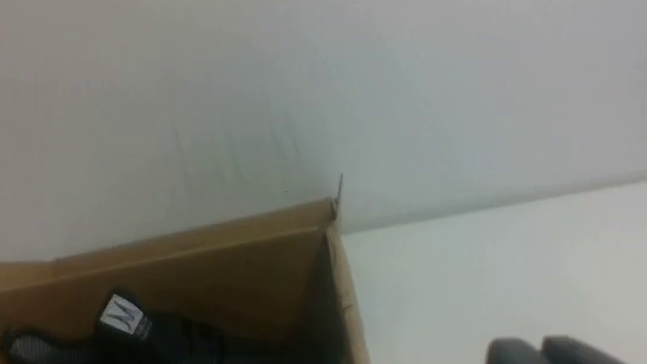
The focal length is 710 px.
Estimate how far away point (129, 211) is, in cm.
78.3
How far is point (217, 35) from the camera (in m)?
0.67
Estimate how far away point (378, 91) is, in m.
0.70
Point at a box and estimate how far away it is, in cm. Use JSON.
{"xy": [265, 275], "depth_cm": 58.3}
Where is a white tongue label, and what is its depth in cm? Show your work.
Location: (121, 313)
Edges: (106, 307), (139, 323)
Span in pixels = √((139 - 106)² + (323 - 307)²) = 37 px
Real span ≈ 2.8 cm
Depth = focal length × real span / span in pixels = 710 × 2.8 / 37 = 53.7 cm
